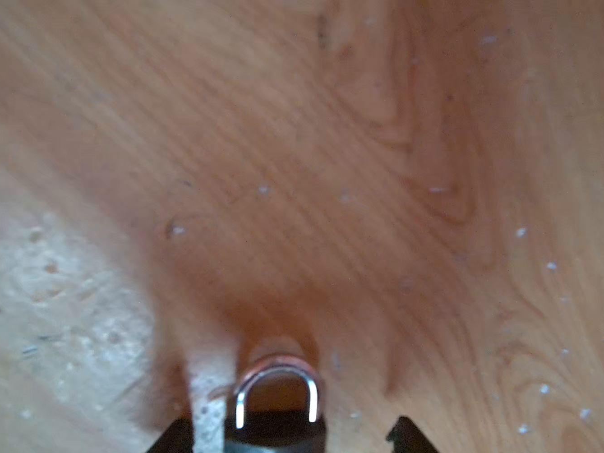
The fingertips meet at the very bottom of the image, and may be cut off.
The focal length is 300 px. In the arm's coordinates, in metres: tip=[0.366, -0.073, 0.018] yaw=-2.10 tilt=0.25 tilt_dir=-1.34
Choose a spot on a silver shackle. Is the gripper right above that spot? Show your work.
Silver shackle: pixel (275, 363)
Going straight down, the gripper lands at: (287, 435)
Error right in the image ≈ -0.003 m
Error up in the image ≈ 0.021 m
Image right, in the arm's axes = (cos(yaw), sin(yaw)) = (cos(-2.10), sin(-2.10)) = (-0.505, -0.863)
Image up, in the arm's axes = (-sin(yaw), cos(yaw)) = (0.863, -0.505)
Move = error right × image right + error up × image up = -0.003 × (-0.505, -0.863) + 0.021 × (0.863, -0.505) = (0.020, -0.008) m
Target = tip + move = (0.366, -0.073) + (0.020, -0.008) = (0.386, -0.081) m
Distance to move = √(0.020² + (-0.008)²) = 0.022 m
Lined up (within 0.02 m)? 0.022 ≥ 0.02, so no
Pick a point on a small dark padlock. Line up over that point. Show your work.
Small dark padlock: pixel (275, 442)
Going straight down, the gripper lands at: (287, 435)
Error right in the image ≈ -0.005 m
Error up in the image ≈ 0.002 m
Image right, in the arm's axes = (cos(yaw), sin(yaw)) = (cos(-2.10), sin(-2.10)) = (-0.505, -0.863)
Image up, in the arm's axes = (-sin(yaw), cos(yaw)) = (0.863, -0.505)
Move = error right × image right + error up × image up = -0.005 × (-0.505, -0.863) + 0.002 × (0.863, -0.505) = (0.004, 0.003) m
Target = tip + move = (0.366, -0.073) + (0.004, 0.003) = (0.370, -0.070) m
Distance to move = √(0.004² + 0.003²) = 0.005 m
Lined up already (within 0.02 m)? 0.005 < 0.02, so yes
